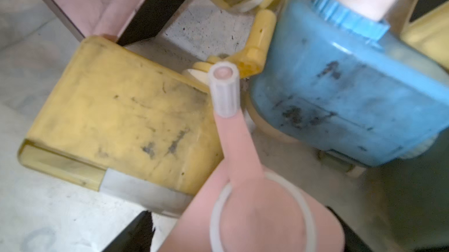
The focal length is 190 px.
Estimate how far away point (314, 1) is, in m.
0.086
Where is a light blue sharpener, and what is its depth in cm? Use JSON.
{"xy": [347, 90], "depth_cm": 8.3}
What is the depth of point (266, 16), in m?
0.094
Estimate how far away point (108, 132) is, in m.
0.081
